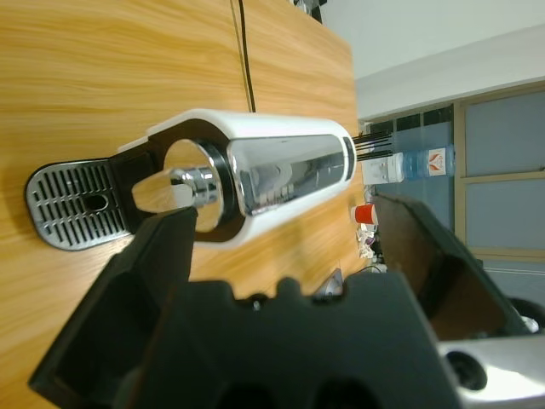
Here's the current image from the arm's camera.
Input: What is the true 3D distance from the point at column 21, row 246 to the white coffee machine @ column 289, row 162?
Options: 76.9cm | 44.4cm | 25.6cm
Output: 25.6cm
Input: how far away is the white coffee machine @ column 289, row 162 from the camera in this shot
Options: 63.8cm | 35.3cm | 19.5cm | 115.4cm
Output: 19.5cm
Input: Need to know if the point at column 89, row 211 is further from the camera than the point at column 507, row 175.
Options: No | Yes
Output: No
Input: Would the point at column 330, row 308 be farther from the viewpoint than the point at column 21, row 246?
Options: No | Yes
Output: No
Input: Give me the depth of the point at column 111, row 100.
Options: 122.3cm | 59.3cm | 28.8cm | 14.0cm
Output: 28.8cm
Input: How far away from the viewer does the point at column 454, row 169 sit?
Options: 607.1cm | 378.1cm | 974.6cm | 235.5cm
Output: 235.5cm
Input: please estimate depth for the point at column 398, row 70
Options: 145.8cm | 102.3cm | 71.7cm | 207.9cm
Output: 207.9cm
